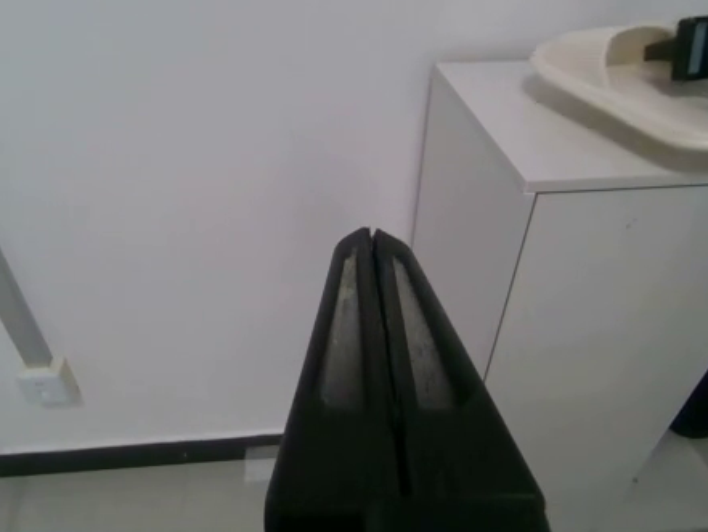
sensor-to-cabinet at <588, 311> distance: 44.7 cm
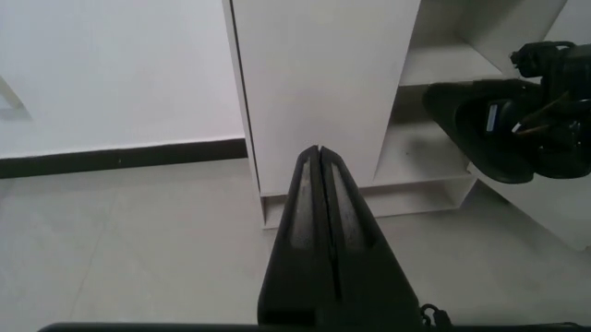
sensor-to-floor at <138, 241> distance: 66.0 cm
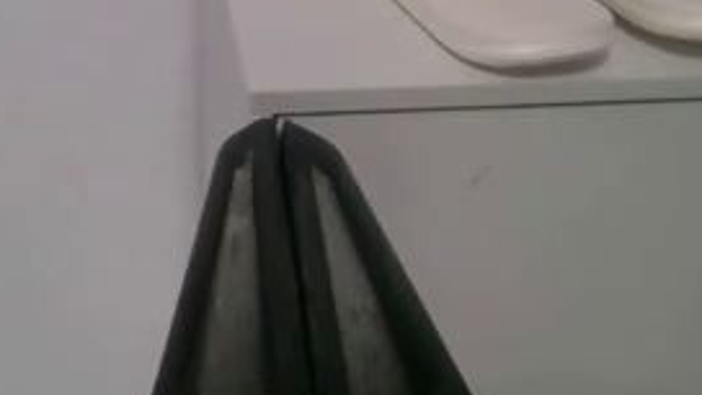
sensor-to-point <486, 189> distance: 33.4 cm
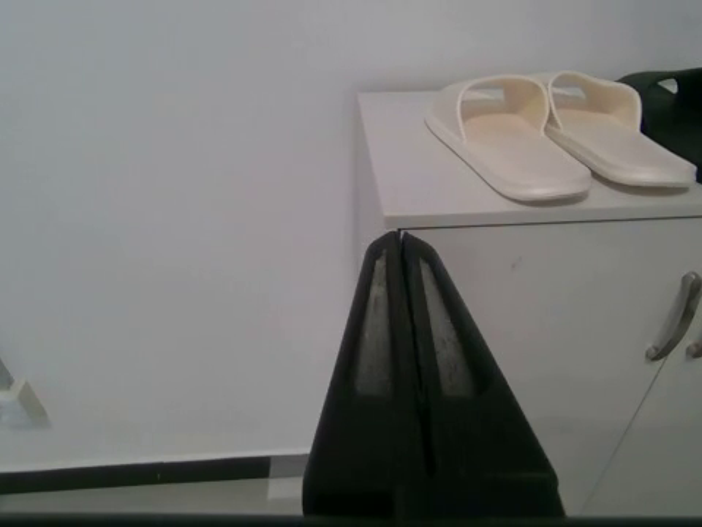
sensor-to-cream slippers at <560, 132> distance: 35.4 cm
